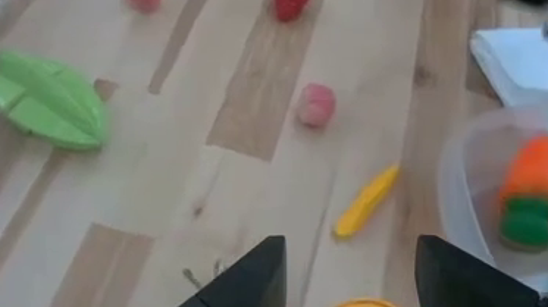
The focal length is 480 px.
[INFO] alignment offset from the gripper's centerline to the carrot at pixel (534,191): 13 cm to the right; 6 cm down
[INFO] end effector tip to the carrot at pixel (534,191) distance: 23 cm
